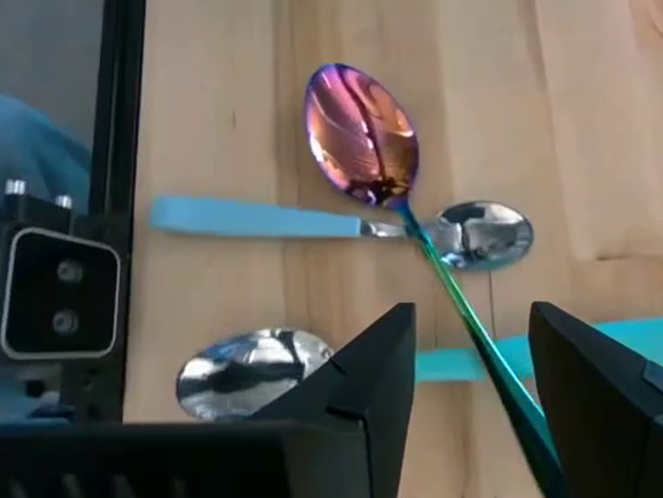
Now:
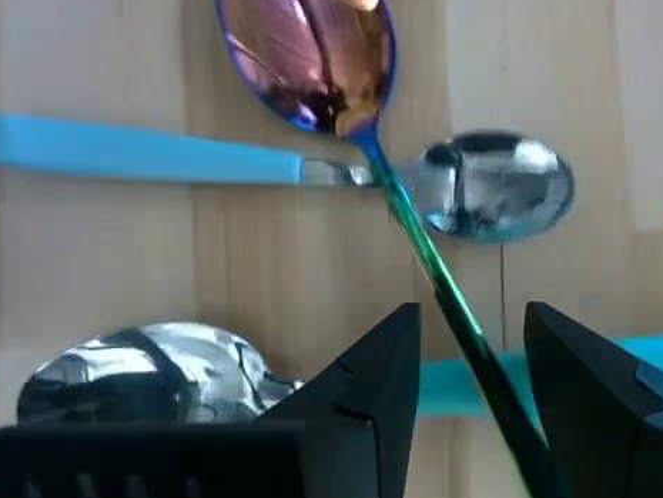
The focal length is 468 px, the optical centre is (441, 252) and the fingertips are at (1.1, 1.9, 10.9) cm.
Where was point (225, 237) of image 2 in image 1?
[305, 271]
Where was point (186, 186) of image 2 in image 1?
[279, 239]
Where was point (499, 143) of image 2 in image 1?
[487, 207]
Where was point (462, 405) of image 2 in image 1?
[472, 376]
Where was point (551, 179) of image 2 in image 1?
[519, 229]
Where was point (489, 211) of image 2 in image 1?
[484, 250]
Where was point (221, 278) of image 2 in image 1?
[303, 298]
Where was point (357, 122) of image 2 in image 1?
[396, 196]
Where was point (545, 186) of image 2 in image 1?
[515, 234]
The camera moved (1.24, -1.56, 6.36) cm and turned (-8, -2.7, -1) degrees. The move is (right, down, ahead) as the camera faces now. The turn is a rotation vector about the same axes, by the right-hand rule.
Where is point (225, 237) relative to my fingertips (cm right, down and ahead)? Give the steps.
In image 1: (305, 271)
Lens distortion: small
With the camera's turn undone = (305, 271) rotated by (8, 2.7, 1) degrees = (328, 203)
Shift in x = 328 − 225 = 103 px
Pixels from centre = 328 − 441 = -113 px
Depth = (focal length × move right − pixels from centre × move ahead) ÷ shift = (468 × 1.24 − (-113) × 6.36) ÷ 103 = (580.32 − (-718.68)) ÷ 103 = 1299 ÷ 103 = 12.6 cm
Right of the camera = (x − centre x) × depth ÷ focal length = (225 − 441) × 12.6 ÷ 468 = -5.8 cm
Down from the camera = (y − centre y) × depth ÷ focal length = (237 − 252) × 12.6 ÷ 468 = -0.4 cm
From the fingertips = (right, down, depth) − fingertips = (-5.8, -0.4, 12.6) − (1.1, 1.9, 10.9) = (-6.9, -2.3, 1.7) cm
Between the fingers? no
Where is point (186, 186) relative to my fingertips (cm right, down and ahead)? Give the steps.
In image 1: (279, 239)
Lens distortion: small
With the camera's turn undone = (279, 239) rotated by (8, 2.7, 1) degrees = (302, 171)
Shift in x = 302 − 186 = 116 px
Pixels from centre = 302 − 441 = -139 px
Depth = (focal length × move right − pixels from centre × move ahead) ÷ shift = (468 × 1.24 − (-139) × 6.36) ÷ 116 = (580.32 − (-884.04)) ÷ 116 = 1464.36 ÷ 116 = 12.6 cm
Right of the camera = (x − centre x) × depth ÷ focal length = (186 − 441) × 12.6 ÷ 468 = -6.9 cm
Down from the camera = (y − centre y) × depth ÷ focal length = (186 − 252) × 12.6 ÷ 468 = -1.8 cm
From the fingertips = (right, down, depth) − fingertips = (-6.9, -1.8, 12.6) − (1.1, 1.9, 10.9) = (-8.0, -3.7, 1.7) cm
Between the fingers? no
